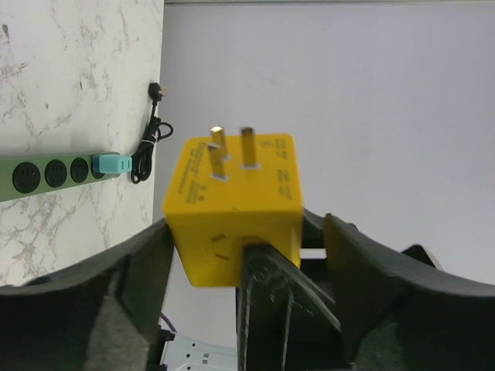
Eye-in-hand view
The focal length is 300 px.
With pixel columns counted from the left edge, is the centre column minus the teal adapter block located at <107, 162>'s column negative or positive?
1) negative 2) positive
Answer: 2
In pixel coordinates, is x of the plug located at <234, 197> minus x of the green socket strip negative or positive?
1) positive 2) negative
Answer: 1
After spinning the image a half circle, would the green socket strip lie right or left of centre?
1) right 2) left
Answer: 1
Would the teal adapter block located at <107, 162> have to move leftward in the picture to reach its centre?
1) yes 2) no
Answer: 2
